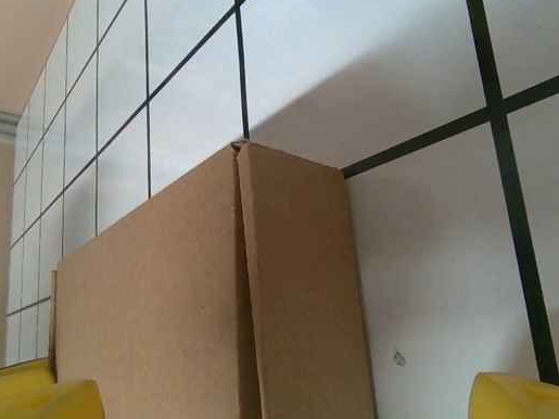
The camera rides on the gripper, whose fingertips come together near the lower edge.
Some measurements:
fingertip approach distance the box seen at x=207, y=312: 2.7 cm.
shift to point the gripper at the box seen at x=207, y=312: Left by 2.0 cm and up by 0.4 cm.
